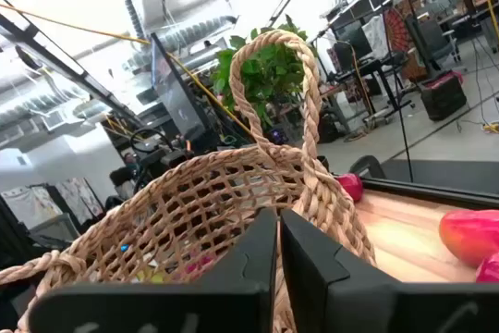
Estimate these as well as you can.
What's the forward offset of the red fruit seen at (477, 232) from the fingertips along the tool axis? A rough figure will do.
About 18 cm
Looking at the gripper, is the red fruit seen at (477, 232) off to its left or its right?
Right
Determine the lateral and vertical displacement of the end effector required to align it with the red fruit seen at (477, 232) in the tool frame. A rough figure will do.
23 cm right, then 12 cm down
